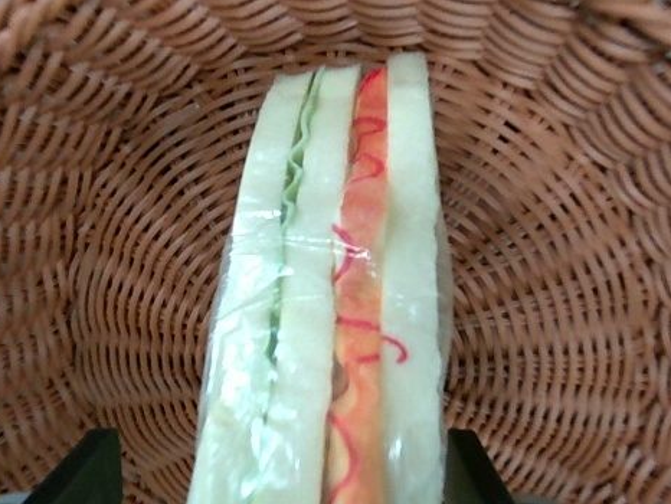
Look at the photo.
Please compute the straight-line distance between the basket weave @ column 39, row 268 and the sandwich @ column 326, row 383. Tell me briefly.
They're about 14.6 cm apart.
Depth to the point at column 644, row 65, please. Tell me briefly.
13.9 cm or so.
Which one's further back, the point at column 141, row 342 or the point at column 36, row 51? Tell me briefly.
Probably the point at column 141, row 342.
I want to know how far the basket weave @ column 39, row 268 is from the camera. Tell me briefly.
20.8 cm, roughly.
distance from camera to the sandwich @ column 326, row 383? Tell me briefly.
Roughly 11.3 cm from the viewpoint.
